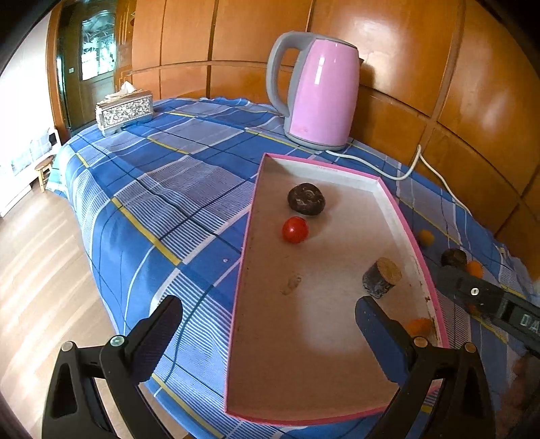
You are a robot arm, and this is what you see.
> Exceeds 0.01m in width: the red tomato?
Yes
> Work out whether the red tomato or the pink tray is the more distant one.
The red tomato
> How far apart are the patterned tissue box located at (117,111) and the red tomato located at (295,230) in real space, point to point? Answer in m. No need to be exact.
0.57m
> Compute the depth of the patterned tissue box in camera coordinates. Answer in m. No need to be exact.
0.37m
